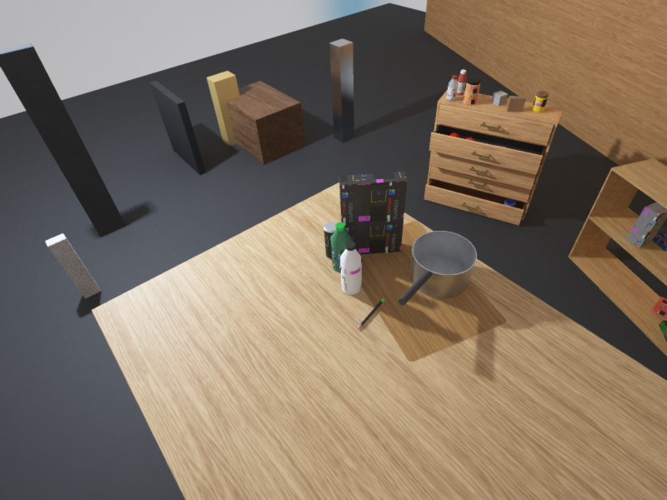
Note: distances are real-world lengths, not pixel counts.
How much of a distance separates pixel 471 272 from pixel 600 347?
15.89 inches

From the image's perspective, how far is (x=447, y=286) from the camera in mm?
1287

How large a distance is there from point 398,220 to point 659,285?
180.2 centimetres

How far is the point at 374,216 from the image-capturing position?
53.99 inches

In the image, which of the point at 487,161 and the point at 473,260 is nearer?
the point at 473,260

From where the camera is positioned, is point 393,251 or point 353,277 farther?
point 393,251

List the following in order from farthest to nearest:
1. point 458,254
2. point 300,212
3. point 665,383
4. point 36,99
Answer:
point 36,99
point 300,212
point 458,254
point 665,383

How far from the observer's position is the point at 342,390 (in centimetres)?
112.5

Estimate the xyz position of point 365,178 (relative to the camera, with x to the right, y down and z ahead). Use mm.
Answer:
(99, -221, 1297)

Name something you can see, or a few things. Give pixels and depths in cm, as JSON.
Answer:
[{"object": "pot", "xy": [441, 260], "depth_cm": 144.7}, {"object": "box", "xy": [373, 210], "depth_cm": 135.4}, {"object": "bottle", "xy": [350, 269], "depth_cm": 127.9}]

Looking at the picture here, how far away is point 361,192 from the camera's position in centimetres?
130.1

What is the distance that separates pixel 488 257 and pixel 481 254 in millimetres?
43

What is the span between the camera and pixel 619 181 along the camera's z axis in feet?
6.879

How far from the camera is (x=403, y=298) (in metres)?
1.155

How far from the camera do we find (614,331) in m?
2.075

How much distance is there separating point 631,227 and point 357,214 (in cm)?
165.9

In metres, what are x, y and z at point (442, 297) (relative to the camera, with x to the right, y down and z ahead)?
(0.345, 0.152, 1.328)

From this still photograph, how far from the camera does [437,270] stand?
1.415 metres
